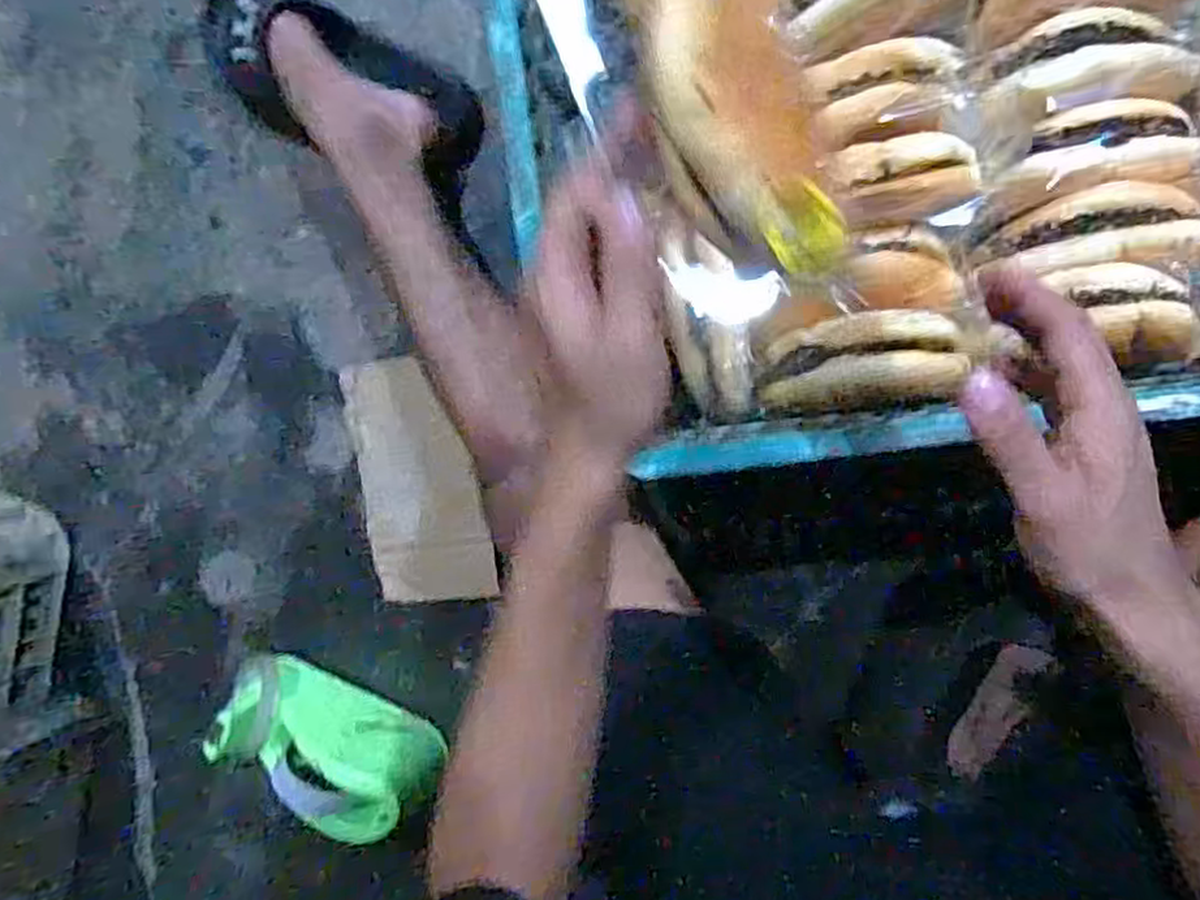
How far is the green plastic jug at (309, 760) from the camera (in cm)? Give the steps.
Opposite edges: (231, 691), (431, 795)
Actual size ≈ 22.2 cm
Size in the image = √((431 - 231)² + (795 - 691)²) = 225 px
Focal length ≈ 820 px
Distance from the camera = focal length × actual size / size in the image = 820 × 22.2 / 225 = 80.9 cm
